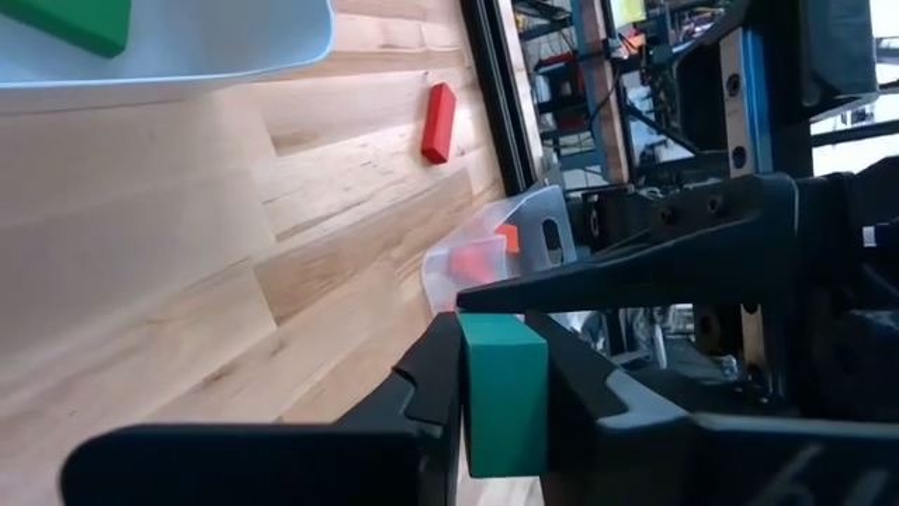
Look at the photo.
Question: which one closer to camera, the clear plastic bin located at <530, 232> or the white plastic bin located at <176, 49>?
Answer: white plastic bin

